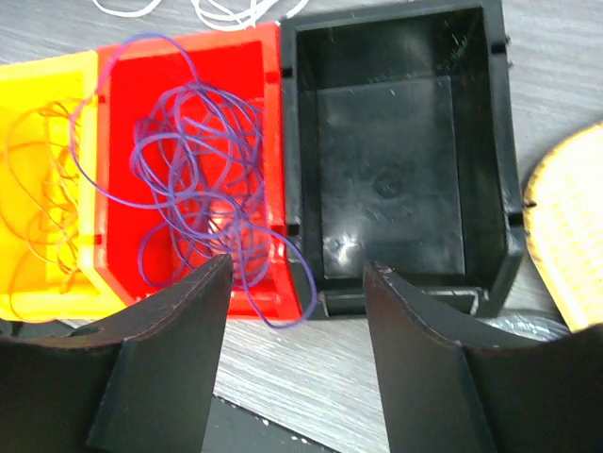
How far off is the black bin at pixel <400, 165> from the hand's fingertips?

The black bin at pixel <400, 165> sits 15.1 cm from the gripper's fingertips.

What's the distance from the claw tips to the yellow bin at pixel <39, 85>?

Measured at the fingertips, my distance to the yellow bin at pixel <39, 85> is 23.3 cm.

